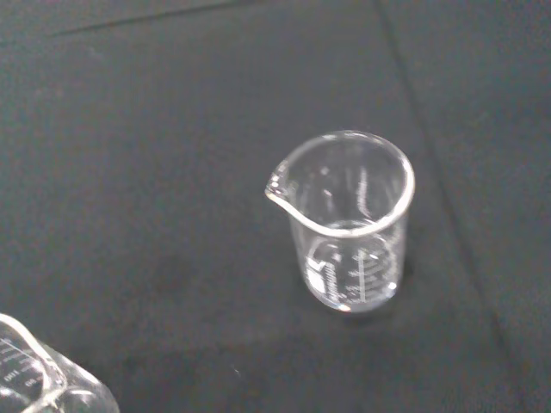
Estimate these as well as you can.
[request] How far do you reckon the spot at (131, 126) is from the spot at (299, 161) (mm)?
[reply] about 219 millimeters
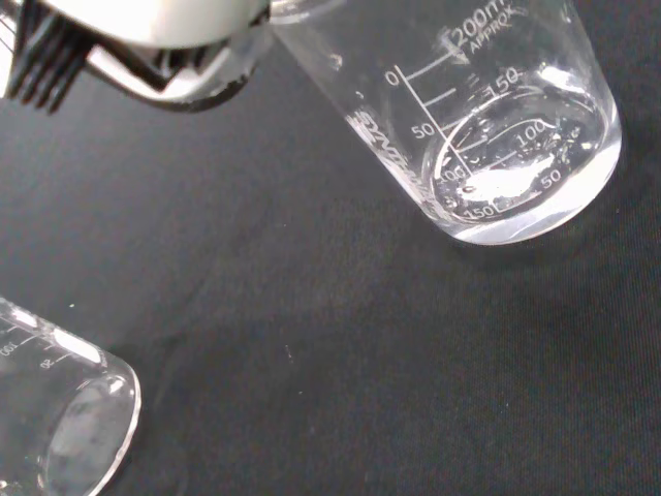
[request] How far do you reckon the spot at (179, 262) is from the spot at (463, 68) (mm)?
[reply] about 188 millimeters
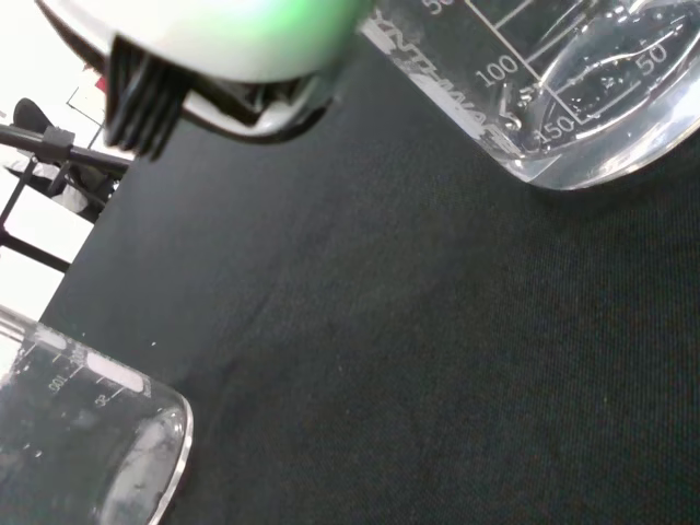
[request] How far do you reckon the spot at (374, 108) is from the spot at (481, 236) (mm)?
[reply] about 121 millimeters
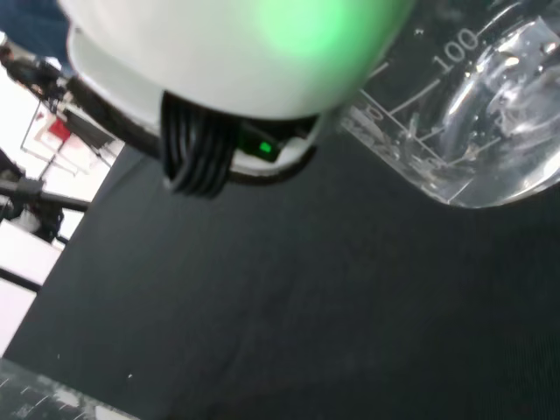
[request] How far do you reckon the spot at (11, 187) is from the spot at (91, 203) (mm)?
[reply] about 121 millimeters
